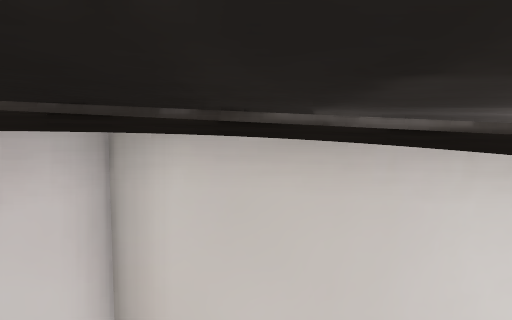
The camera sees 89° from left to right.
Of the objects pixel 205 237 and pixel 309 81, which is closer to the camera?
pixel 205 237

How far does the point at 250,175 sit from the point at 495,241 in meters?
0.159

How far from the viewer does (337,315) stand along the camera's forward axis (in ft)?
0.598

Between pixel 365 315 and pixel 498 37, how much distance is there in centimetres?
30.8

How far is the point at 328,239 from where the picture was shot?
0.175 m

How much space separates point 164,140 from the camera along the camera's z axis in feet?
0.585

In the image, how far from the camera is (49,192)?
0.138 meters

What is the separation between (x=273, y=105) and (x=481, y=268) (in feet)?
4.550

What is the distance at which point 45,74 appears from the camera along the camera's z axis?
2.286 ft

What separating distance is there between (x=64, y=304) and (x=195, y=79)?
22.98 inches

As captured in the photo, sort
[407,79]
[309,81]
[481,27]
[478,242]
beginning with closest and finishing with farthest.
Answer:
1. [478,242]
2. [481,27]
3. [407,79]
4. [309,81]

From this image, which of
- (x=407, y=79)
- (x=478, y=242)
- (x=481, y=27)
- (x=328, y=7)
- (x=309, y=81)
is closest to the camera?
(x=478, y=242)

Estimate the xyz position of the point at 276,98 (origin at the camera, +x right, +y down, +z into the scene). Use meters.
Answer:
(0.083, -0.249, 1.066)

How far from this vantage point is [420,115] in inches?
71.48

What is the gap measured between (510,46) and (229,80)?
0.504m

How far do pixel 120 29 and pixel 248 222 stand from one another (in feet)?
0.906

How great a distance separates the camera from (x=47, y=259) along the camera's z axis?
0.458ft

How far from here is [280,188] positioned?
0.174 m

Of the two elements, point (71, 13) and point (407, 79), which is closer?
point (71, 13)

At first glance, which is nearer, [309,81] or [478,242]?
[478,242]

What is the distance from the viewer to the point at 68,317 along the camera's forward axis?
0.156 metres

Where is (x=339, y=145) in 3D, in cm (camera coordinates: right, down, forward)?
(5.3, -0.9, 16.6)

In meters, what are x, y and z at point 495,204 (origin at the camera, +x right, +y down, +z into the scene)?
(0.147, 0.027, 0.161)
